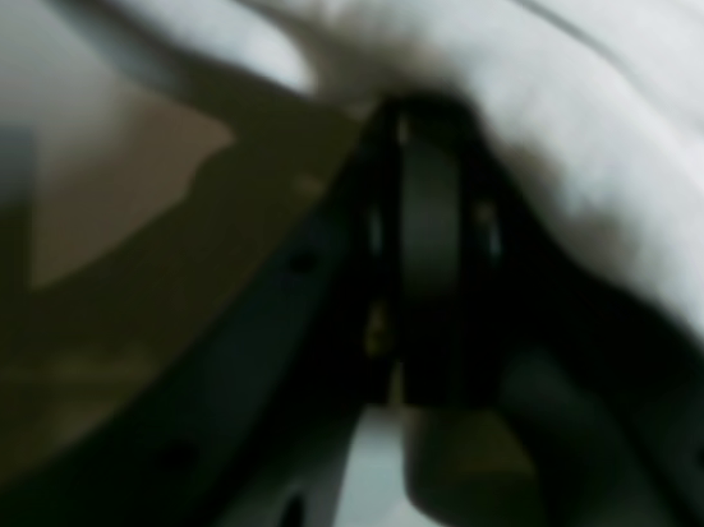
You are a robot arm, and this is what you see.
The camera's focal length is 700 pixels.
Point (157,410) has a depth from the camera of 6.7 centimeters.
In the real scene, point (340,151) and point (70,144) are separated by 4.5 centimeters, point to point.
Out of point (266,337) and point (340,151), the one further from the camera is point (340,151).
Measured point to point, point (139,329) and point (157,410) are 7.0 centimeters apart.
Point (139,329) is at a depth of 13.4 centimeters.
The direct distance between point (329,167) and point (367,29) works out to 2.7 centimeters.
